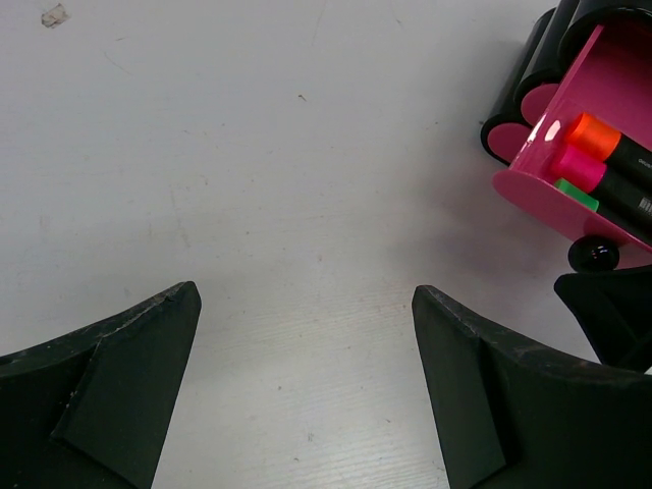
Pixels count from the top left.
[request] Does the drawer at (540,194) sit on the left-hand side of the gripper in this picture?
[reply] no
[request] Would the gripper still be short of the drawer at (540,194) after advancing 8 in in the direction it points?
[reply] no
